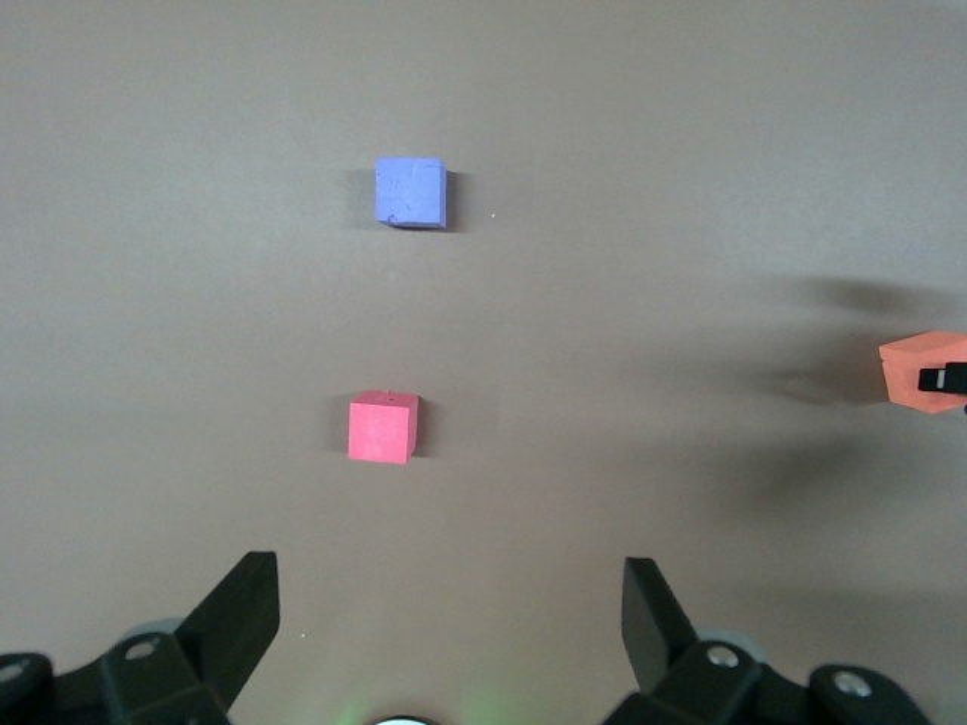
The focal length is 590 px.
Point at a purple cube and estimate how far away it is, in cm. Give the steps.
Location: (411, 185)
Edges: (411, 157), (411, 227)
Size in pixels = 227 - 157 = 70 px
Real size: about 6.3 cm
Distance = focal length * real size / size in pixels = 590 * 6.3 / 70 = 53.1 cm
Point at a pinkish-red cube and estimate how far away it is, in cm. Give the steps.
Location: (381, 414)
Edges: (380, 460), (384, 391)
Size in pixels = sqrt((384 - 380)^2 + (460 - 391)^2) = 69 px
Real size: about 7.3 cm
Distance = focal length * real size / size in pixels = 590 * 7.3 / 69 = 62.4 cm
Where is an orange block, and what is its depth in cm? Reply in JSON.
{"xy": [931, 348], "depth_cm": 56.9}
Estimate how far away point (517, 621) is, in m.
0.677
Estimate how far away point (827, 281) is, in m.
0.605
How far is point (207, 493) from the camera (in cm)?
66.4
